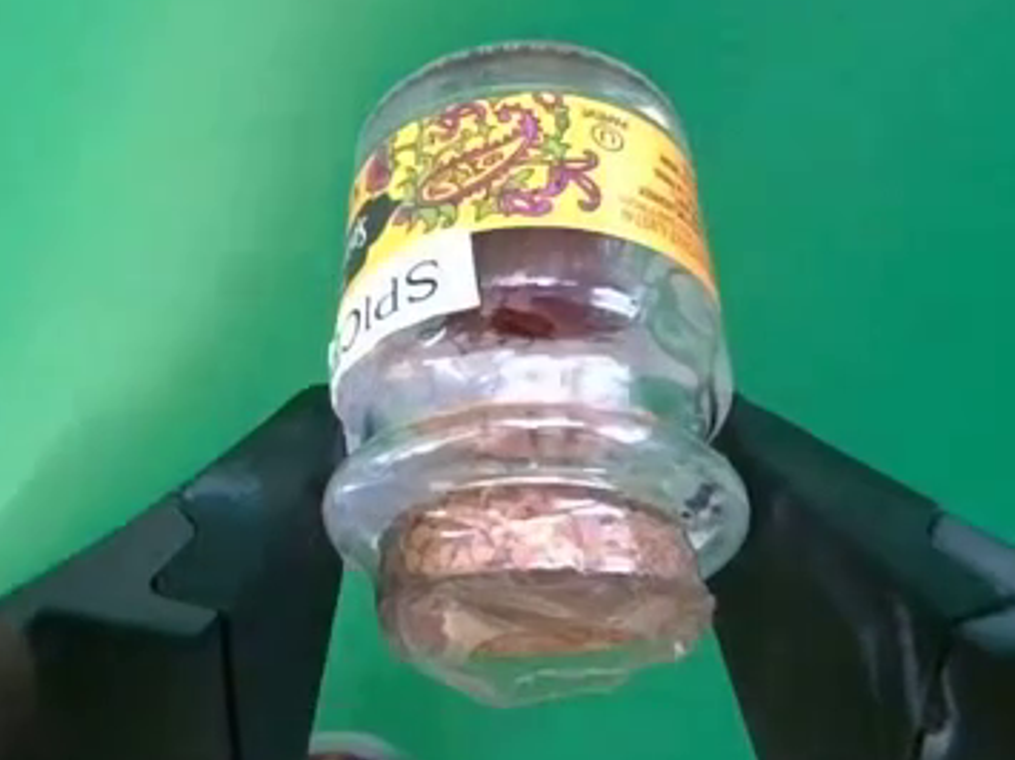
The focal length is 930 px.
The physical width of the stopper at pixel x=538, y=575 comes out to 3 cm.
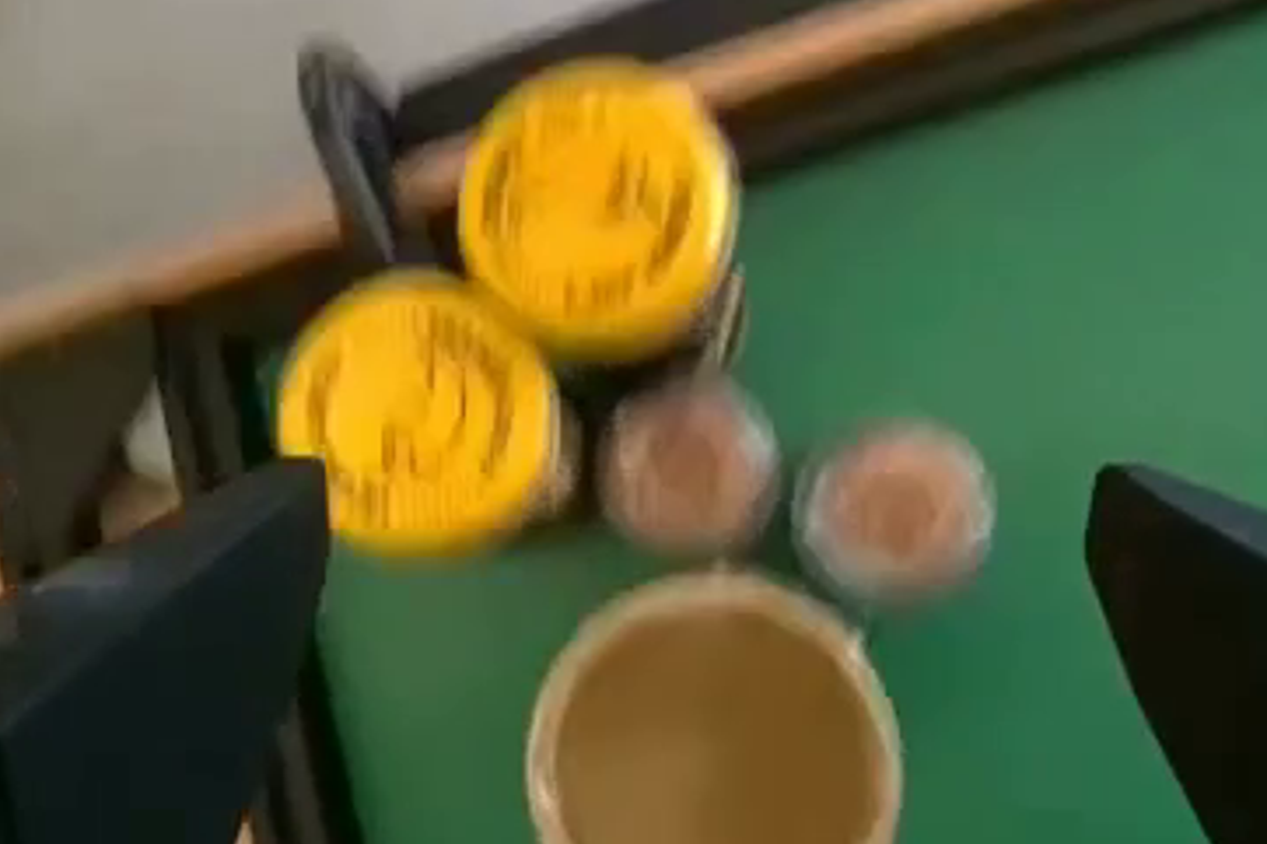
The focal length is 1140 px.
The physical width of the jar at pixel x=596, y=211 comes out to 5 cm.
